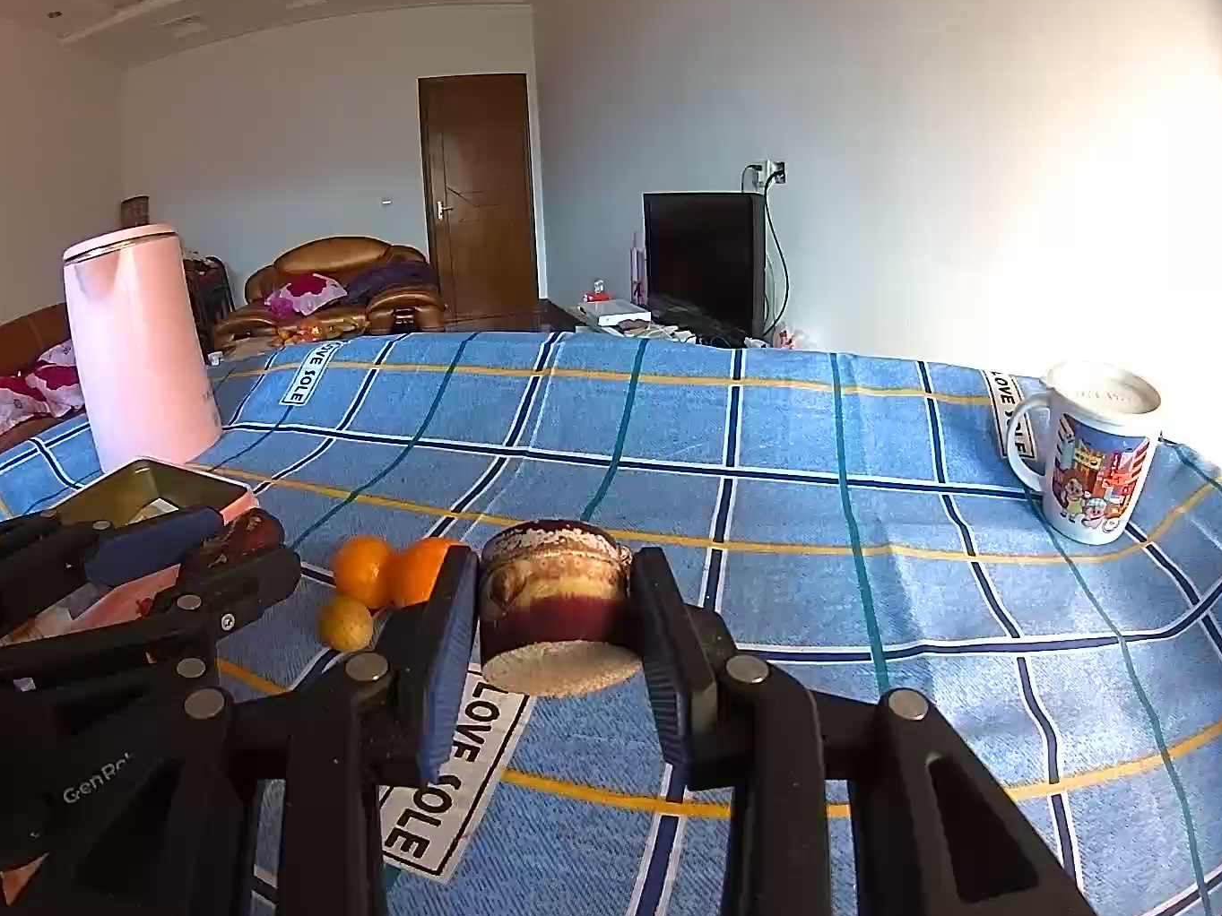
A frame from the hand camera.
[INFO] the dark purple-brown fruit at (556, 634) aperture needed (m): 0.029
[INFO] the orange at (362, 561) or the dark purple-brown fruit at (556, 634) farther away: orange
